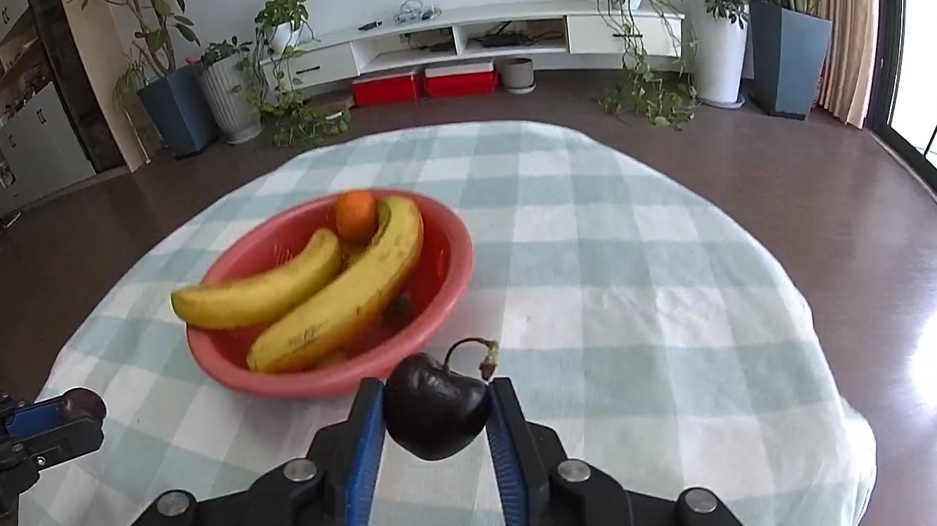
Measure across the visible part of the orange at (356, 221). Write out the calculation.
Actual span: about 3.8 cm
Opposite edges: (356, 190), (356, 242)
Span in the image = 242 - 190 = 52 px
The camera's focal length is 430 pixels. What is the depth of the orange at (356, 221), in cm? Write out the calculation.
Depth = focal length * actual span / span in the image = 430 * 3.8 / 52 = 31.4 cm
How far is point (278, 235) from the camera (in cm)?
33.1
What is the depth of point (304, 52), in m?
1.805
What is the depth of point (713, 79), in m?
1.483
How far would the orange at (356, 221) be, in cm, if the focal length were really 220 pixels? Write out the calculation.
Depth = focal length * actual span / span in the image = 220 * 3.8 / 52 = 16.1 cm
